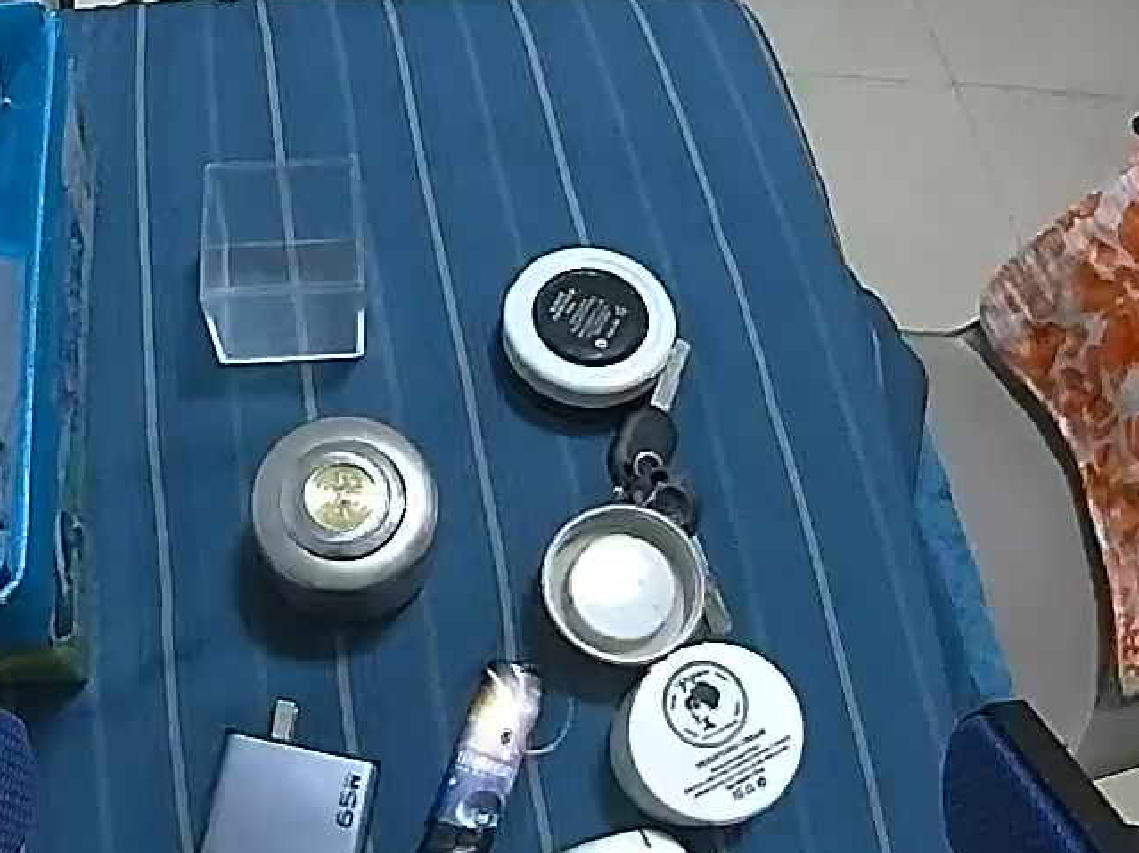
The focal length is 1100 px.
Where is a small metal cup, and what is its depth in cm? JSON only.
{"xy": [622, 583], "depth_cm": 40.7}
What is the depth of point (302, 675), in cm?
39.9
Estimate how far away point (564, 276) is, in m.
0.460
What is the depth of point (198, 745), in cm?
38.4
